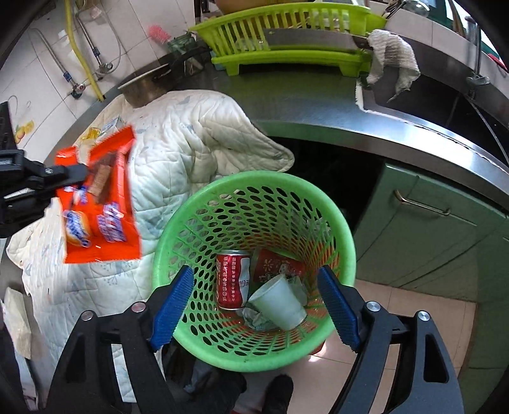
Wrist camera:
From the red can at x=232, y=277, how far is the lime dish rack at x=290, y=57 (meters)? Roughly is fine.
about 0.47 m
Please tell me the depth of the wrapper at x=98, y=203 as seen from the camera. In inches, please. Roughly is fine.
about 4 in
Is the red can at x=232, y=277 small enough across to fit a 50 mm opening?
nope
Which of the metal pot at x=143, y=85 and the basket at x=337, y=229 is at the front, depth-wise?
the basket
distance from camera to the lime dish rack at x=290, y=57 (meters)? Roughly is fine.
about 0.31 m
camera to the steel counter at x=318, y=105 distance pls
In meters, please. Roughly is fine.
about 0.26 m
